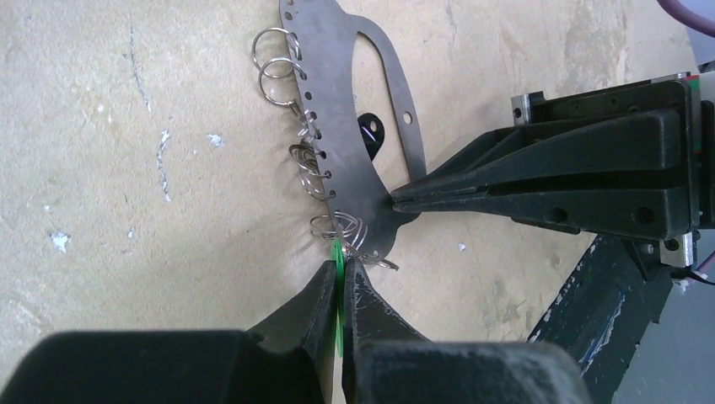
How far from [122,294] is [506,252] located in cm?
23.6

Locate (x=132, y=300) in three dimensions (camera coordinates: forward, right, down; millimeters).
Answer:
(145, -93, 38)

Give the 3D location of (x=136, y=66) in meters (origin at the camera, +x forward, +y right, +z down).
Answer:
(0.152, -0.096, -0.059)

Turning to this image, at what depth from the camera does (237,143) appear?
17.1 centimetres

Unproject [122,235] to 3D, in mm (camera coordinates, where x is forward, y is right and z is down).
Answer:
(145, -97, 12)

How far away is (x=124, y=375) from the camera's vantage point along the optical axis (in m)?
0.031

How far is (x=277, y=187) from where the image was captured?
18.0cm

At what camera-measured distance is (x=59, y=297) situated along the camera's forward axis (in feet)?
0.438

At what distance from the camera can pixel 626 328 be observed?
1.086 feet

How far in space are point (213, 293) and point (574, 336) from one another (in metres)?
0.283

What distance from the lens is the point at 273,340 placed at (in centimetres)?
7.1

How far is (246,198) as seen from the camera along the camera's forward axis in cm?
17.2

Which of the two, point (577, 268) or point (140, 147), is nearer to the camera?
point (140, 147)

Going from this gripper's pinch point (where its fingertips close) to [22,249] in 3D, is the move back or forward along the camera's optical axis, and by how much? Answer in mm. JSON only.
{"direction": "back", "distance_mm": 19}

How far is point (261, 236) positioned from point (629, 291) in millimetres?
353

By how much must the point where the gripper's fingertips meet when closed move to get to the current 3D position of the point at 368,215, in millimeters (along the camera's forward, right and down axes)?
(50, 11, -19)

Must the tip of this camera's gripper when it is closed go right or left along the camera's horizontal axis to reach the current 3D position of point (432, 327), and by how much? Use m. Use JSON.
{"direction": "right", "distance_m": 0.051}

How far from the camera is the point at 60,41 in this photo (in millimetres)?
139

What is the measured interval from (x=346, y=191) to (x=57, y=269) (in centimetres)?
12.4

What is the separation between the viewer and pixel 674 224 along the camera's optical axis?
0.137 metres

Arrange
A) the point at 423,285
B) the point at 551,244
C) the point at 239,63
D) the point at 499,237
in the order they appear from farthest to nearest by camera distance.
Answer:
the point at 551,244, the point at 499,237, the point at 423,285, the point at 239,63

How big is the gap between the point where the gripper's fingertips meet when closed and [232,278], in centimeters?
5.6

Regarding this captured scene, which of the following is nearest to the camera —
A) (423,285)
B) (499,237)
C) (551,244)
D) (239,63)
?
(239,63)

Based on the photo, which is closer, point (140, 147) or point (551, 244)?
point (140, 147)

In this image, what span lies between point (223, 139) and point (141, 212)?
0.155 ft

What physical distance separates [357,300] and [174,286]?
0.317 feet
